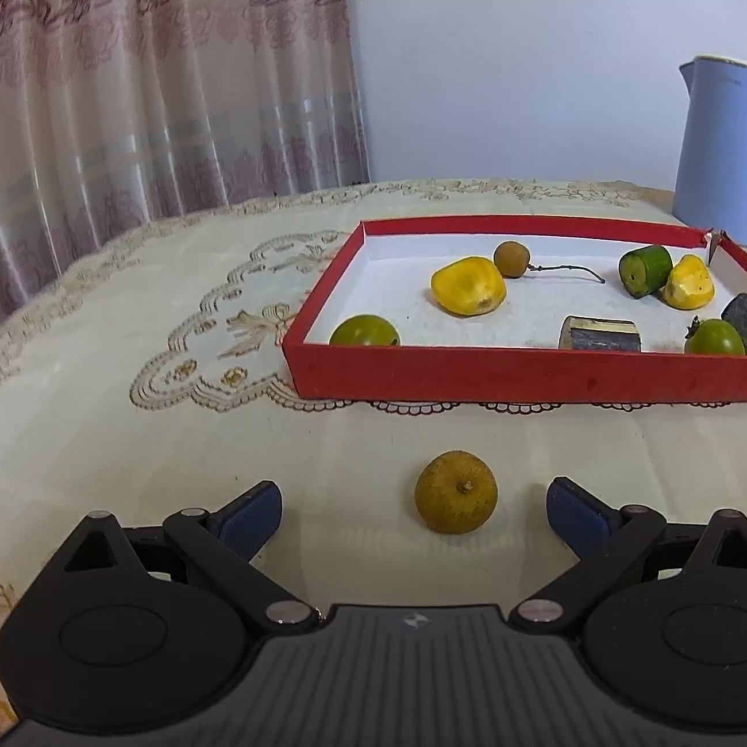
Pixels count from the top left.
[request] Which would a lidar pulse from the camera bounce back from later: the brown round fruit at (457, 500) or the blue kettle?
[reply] The blue kettle
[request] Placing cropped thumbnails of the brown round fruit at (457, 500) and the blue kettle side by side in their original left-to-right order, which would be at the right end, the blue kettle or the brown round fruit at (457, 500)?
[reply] The blue kettle
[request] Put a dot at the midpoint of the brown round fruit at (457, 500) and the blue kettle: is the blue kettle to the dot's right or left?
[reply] Right
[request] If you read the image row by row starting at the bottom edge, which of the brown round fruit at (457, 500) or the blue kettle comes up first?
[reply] The brown round fruit
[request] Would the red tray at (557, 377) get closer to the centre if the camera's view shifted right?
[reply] Yes
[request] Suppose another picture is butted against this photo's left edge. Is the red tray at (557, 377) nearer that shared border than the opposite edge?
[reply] No
